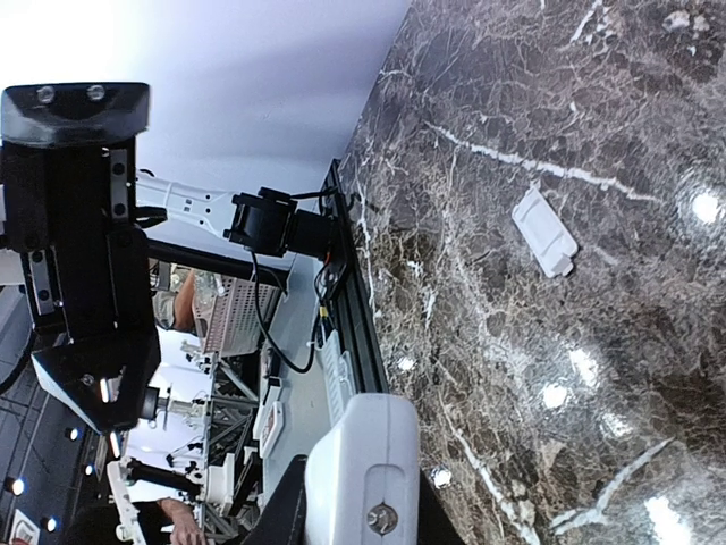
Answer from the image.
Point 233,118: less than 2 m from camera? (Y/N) Y
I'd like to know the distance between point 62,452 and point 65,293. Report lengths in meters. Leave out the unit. 5.199
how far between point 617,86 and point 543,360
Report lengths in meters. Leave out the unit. 0.150
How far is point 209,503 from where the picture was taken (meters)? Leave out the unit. 0.891
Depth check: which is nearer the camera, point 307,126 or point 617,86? point 617,86
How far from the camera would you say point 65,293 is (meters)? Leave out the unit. 0.151
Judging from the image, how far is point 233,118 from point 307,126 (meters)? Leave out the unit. 0.135
